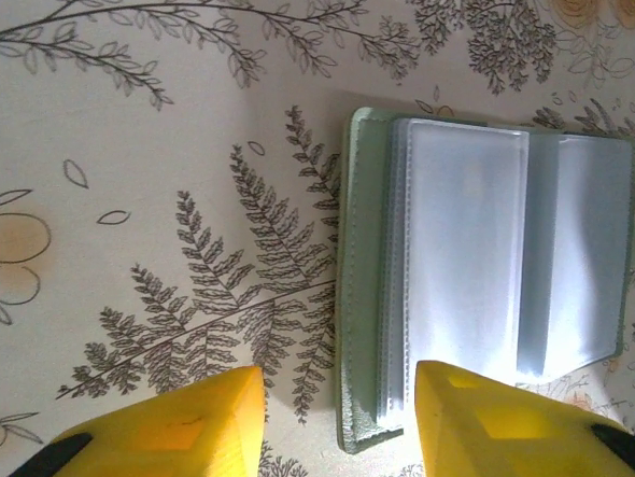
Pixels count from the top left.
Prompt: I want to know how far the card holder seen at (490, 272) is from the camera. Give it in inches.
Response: 5.5 inches

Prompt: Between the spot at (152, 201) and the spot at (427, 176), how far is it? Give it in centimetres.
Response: 7.6 centimetres

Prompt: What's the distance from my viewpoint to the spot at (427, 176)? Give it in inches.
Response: 4.8 inches

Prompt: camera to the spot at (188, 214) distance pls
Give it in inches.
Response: 4.2 inches

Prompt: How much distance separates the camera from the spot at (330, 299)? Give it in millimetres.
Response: 128 millimetres

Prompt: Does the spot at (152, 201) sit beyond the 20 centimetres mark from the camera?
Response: nope

